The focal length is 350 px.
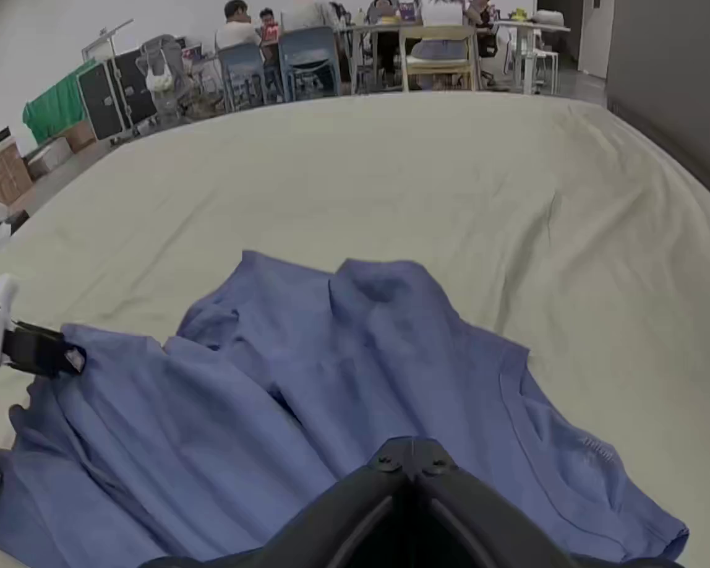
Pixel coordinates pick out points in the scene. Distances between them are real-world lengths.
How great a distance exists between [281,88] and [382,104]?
3110mm

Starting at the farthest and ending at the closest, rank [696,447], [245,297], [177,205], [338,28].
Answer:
[338,28] → [177,205] → [245,297] → [696,447]

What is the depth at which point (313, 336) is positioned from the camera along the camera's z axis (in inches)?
11.55

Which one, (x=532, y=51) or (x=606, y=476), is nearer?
(x=606, y=476)

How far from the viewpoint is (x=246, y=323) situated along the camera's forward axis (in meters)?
0.322

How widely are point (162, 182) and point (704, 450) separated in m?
0.996

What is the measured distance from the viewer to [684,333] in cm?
23.4

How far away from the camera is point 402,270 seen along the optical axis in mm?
318

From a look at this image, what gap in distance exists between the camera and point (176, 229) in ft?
1.764

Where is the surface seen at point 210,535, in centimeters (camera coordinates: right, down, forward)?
(-10.3, 16.2, 18.4)

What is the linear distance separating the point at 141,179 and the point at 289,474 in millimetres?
896

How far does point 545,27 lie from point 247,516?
306.2cm

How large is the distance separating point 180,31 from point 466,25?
18.335 feet

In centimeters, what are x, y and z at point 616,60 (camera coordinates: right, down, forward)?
(74.9, -69.8, 71.7)

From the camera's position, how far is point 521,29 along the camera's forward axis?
6.757 ft

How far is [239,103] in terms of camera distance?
145.75 inches

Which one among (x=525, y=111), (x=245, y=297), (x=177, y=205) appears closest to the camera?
(x=245, y=297)

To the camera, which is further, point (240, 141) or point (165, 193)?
point (240, 141)

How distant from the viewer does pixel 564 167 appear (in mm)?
504

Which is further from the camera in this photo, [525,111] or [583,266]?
[525,111]

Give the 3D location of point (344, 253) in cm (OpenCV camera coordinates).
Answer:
(-1.3, -3.4, 40.5)

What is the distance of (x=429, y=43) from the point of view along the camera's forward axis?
219.6cm

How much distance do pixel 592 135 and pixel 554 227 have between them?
17.89 inches
